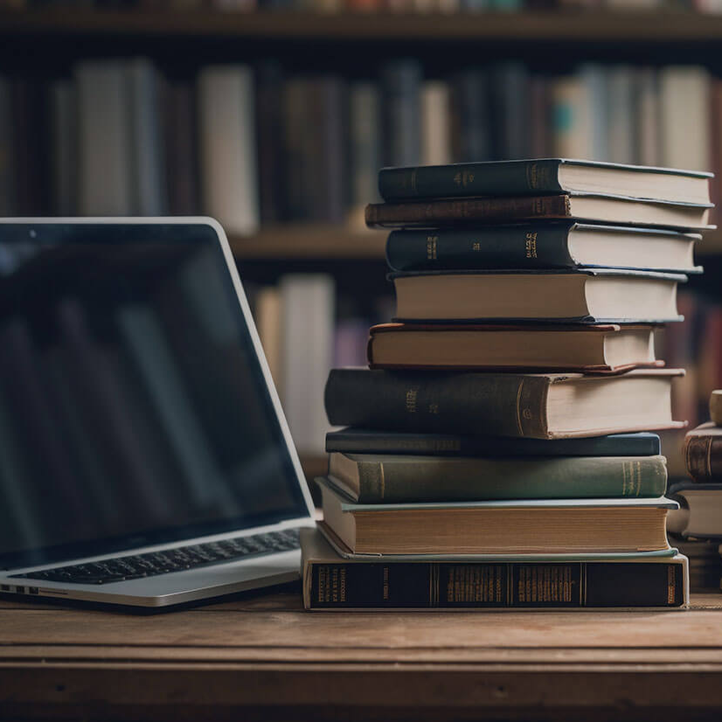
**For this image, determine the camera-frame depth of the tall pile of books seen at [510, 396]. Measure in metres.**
Around 0.977 m

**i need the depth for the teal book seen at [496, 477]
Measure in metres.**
Around 0.985 m

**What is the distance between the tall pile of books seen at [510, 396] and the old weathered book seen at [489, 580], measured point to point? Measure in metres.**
Around 0.110 m

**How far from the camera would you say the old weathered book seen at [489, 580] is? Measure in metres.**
Around 0.972 m

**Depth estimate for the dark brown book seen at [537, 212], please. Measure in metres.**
Around 1.004 m

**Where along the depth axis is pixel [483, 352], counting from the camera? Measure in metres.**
Around 1.024 m

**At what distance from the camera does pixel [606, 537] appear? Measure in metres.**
Around 0.974 m

